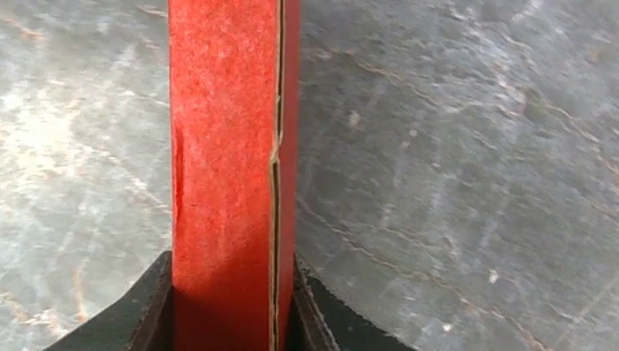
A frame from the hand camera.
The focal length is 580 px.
What's the straight distance from the surface at (232, 330) over to the surface at (514, 305) (meters)? Format: JSON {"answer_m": 0.132}
Estimate, in the real 3D scene, the distance from the surface at (101, 236) to the surface at (470, 222). (in meters) Format: JSON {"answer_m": 0.129}
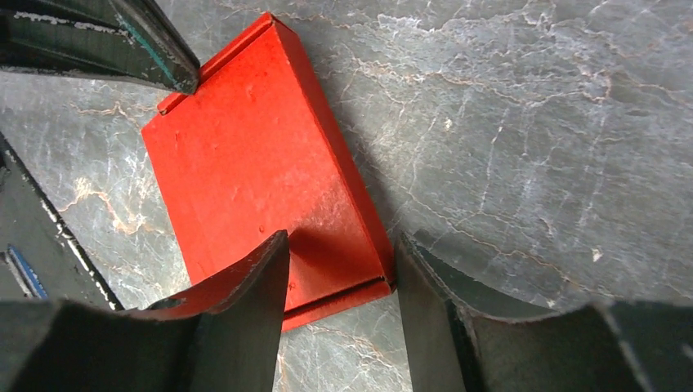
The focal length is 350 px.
What's the straight distance from the surface at (564, 196) over to the surface at (222, 286) (meters)? Format: JSON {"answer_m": 0.122}
Estimate, in the real 3D scene, the distance from the surface at (480, 189) to the surface at (520, 118). (in meters) Format: JSON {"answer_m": 0.031}
